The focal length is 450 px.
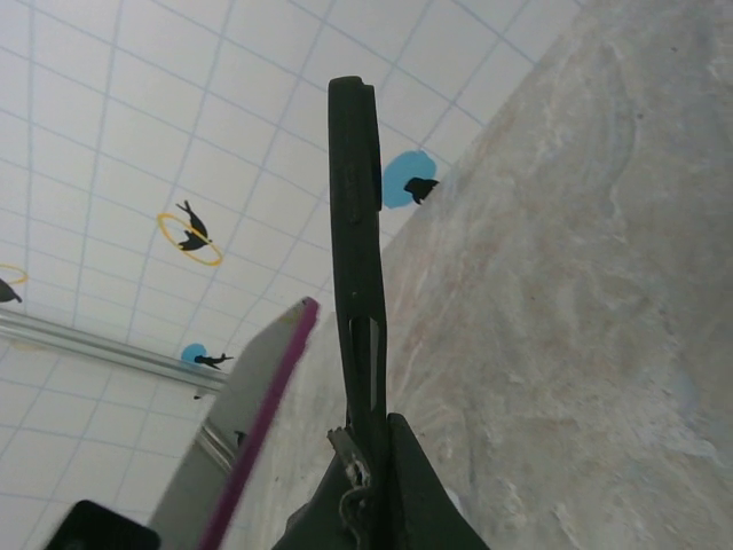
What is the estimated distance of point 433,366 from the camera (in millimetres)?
397

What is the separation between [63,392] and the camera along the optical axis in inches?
29.40

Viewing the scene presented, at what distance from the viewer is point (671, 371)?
210 mm

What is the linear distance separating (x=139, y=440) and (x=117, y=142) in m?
0.510

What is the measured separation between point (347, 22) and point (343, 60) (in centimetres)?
3.6

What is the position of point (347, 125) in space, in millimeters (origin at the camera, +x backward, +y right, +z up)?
(-105, -5, 35)

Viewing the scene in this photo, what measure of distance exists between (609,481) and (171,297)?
2.224 feet

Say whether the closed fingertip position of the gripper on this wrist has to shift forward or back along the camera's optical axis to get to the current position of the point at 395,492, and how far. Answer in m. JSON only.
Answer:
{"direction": "back", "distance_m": 0.027}

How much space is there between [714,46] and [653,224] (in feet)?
0.364

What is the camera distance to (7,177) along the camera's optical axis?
1.851ft

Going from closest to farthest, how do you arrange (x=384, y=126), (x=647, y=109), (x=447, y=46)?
(x=647, y=109) < (x=447, y=46) < (x=384, y=126)

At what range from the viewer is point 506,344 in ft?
1.054

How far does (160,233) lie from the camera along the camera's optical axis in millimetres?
629

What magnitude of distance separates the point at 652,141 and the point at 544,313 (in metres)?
0.124

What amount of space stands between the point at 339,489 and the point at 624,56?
1.212 ft

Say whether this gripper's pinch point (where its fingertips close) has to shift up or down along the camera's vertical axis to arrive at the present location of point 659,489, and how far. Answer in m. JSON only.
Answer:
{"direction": "down", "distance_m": 0.060}

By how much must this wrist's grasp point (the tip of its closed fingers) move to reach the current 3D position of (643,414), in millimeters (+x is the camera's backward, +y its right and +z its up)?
(-120, 130, -32)

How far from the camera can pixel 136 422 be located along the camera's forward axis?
0.779 m

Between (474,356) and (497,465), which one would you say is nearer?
(497,465)

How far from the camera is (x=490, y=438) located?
0.301 meters

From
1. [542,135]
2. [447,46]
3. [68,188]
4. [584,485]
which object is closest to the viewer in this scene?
[584,485]

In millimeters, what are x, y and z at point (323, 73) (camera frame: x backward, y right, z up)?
(-464, -49, 210)

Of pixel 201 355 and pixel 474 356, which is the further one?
pixel 201 355

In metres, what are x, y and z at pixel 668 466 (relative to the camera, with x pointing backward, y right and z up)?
(-0.197, 0.132, -0.085)

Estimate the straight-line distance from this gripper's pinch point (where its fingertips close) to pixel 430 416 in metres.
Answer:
0.293

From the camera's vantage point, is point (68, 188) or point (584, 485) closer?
point (584, 485)

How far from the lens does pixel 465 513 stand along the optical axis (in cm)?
5.8
